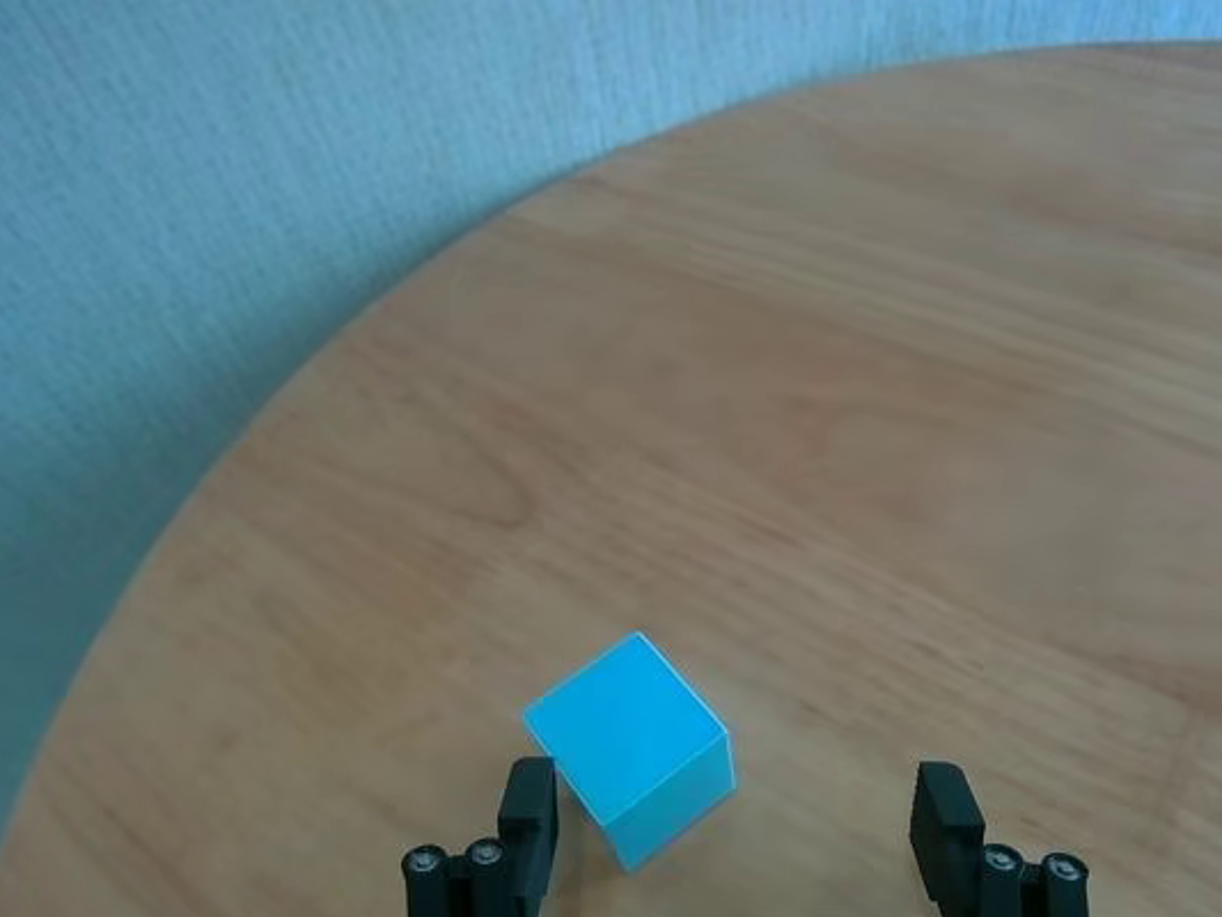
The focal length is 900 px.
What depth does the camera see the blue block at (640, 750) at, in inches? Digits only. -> 6.8
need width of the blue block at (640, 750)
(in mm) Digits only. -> 30
